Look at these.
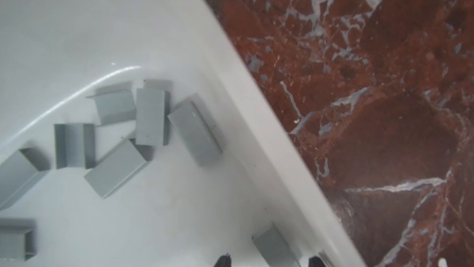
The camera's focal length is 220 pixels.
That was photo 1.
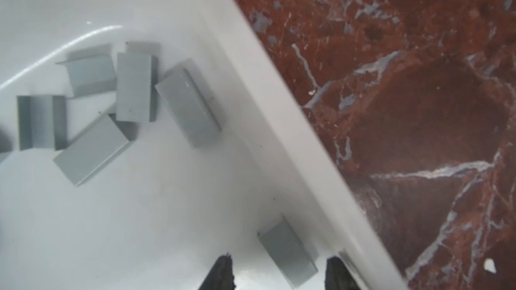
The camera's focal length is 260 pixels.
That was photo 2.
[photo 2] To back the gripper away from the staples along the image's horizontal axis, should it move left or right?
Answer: Right.
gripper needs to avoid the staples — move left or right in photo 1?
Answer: Right.
